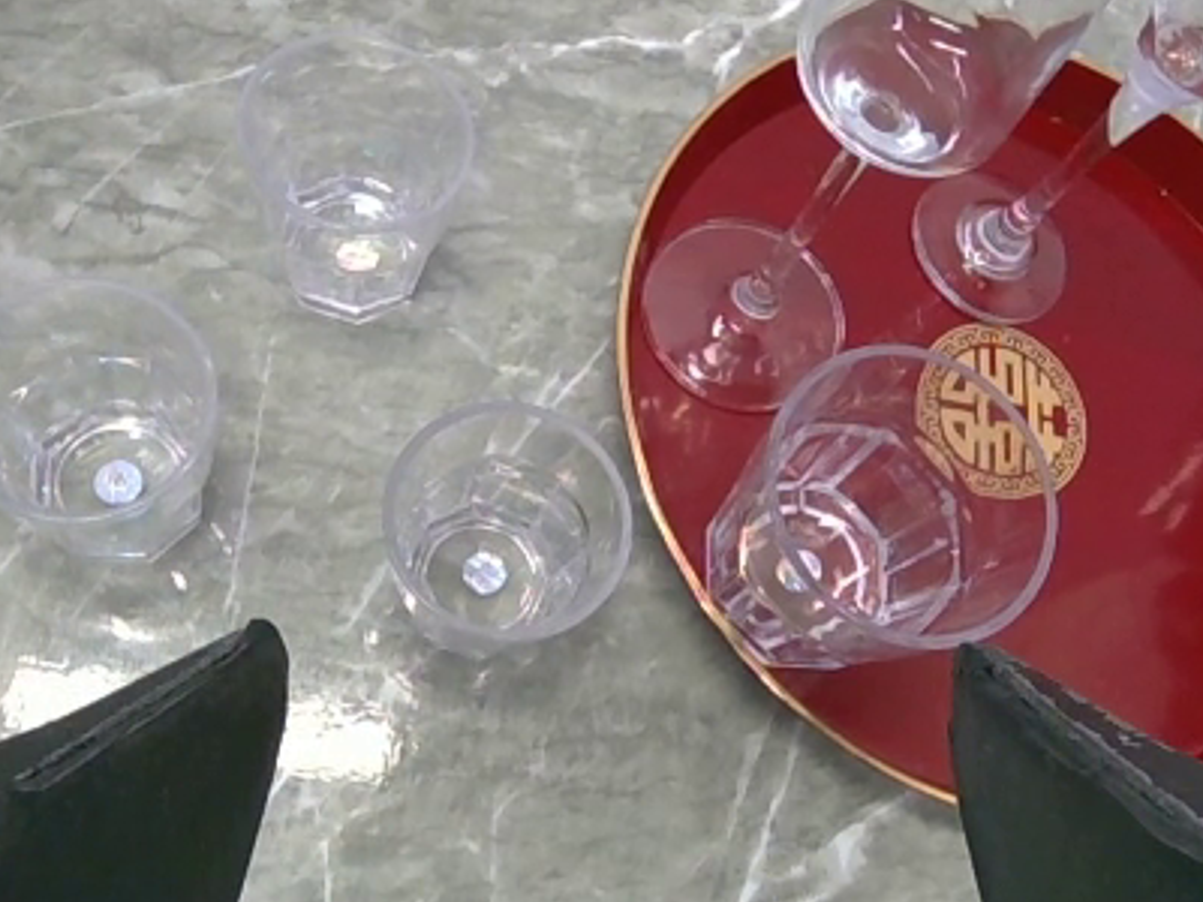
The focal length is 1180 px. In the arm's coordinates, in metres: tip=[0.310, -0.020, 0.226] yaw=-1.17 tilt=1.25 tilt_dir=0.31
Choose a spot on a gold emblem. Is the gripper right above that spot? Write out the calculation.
Gold emblem: pixel (969, 440)
Going straight down, the gripper lands at: (439, 827)
Error right in the image ≈ 0.138 m
Error up in the image ≈ 0.110 m
Image right, in the arm's axes = (cos(yaw), sin(yaw)) = (cos(-1.17), sin(-1.17)) = (0.390, -0.921)
Image up, in the arm's axes = (-sin(yaw), cos(yaw)) = (0.921, 0.390)
Move = error right × image right + error up × image up = 0.138 × (0.390, -0.921) + 0.110 × (0.921, 0.390) = (0.155, -0.084) m
New position = tip + move = (0.310, -0.020) + (0.155, -0.084) = (0.465, -0.104) m
Length of the move = √(0.155² + (-0.084)²) = 0.176 m
Lined up (within 0.02 m)? 0.176 ≥ 0.02, so no
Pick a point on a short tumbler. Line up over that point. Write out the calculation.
Short tumbler: pixel (73, 389)
Going straight down, the gripper lands at: (439, 827)
Error right in the image ≈ -0.119 m
Error up in the image ≈ 0.121 m
Image right, in the arm's axes = (cos(yaw), sin(yaw)) = (cos(-1.17), sin(-1.17)) = (0.390, -0.921)
Image up, in the arm's axes = (-sin(yaw), cos(yaw)) = (0.921, 0.390)
Move = error right × image right + error up × image up = -0.119 × (0.390, -0.921) + 0.121 × (0.921, 0.390) = (0.065, 0.157) m
New position = tip + move = (0.310, -0.020) + (0.065, 0.157) = (0.375, 0.137) m
Length of the move = √(0.065² + 0.157²) = 0.170 m
Lined up to begin with (within 0.02 m)? 0.170 ≥ 0.02, so no
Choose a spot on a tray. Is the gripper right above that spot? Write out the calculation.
Tray: pixel (1189, 380)
Going straight down, the gripper lands at: (439, 827)
Error right in the image ≈ 0.276 m
Error up in the image ≈ 0.183 m
Image right, in the arm's axes = (cos(yaw), sin(yaw)) = (cos(-1.17), sin(-1.17)) = (0.390, -0.921)
Image up, in the arm's axes = (-sin(yaw), cos(yaw)) = (0.921, 0.390)
Move = error right × image right + error up × image up = 0.276 × (0.390, -0.921) + 0.183 × (0.921, 0.390) = (0.276, -0.183) m
New position = tip + move = (0.310, -0.020) + (0.276, -0.183) = (0.586, -0.203) m
Length of the move = √(0.276² + (-0.183)²) = 0.331 m
Lined up (within 0.02 m)? 0.331 ≥ 0.02, so no
